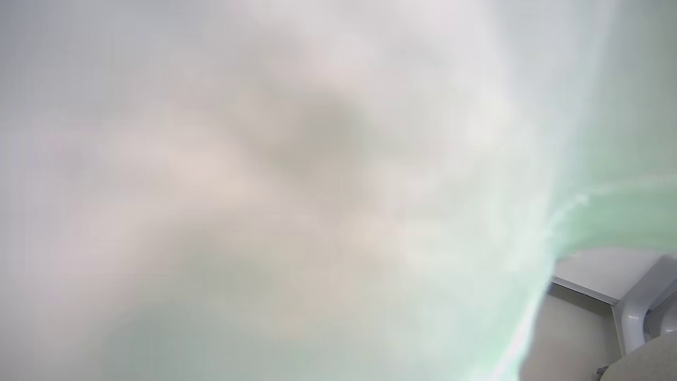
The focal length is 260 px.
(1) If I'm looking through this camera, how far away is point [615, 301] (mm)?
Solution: 543 mm
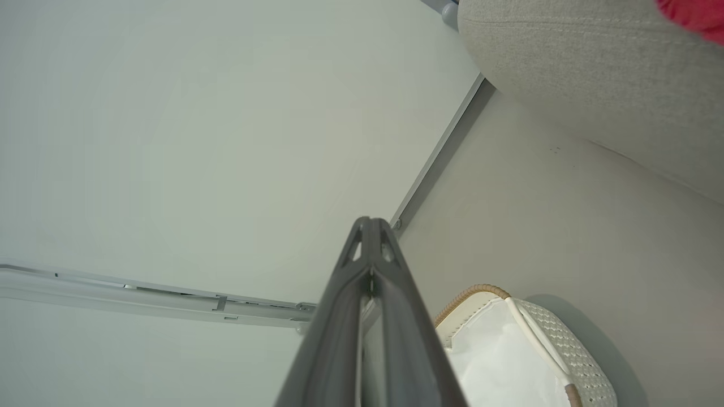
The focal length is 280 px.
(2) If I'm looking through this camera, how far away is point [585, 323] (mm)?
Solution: 408 mm
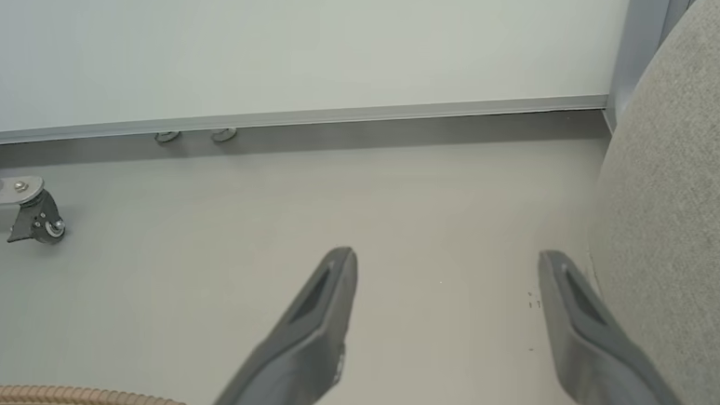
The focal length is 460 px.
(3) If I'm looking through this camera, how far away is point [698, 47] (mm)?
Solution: 205 mm
